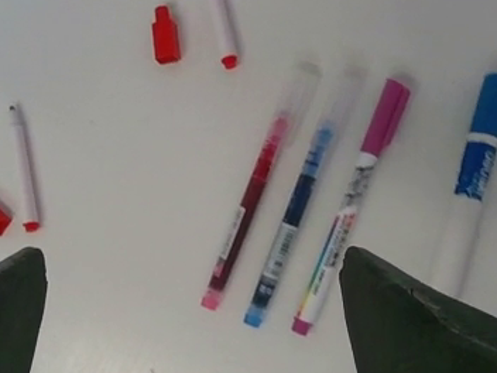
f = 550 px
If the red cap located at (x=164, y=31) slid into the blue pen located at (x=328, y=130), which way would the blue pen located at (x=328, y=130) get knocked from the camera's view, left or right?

right

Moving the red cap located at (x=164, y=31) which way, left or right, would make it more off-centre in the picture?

left

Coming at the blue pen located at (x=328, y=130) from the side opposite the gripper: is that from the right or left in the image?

right

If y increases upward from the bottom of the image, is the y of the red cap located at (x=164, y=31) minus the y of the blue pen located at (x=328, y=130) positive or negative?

positive

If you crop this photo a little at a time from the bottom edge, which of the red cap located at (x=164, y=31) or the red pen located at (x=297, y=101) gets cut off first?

the red pen

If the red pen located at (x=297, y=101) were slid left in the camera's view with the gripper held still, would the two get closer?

yes

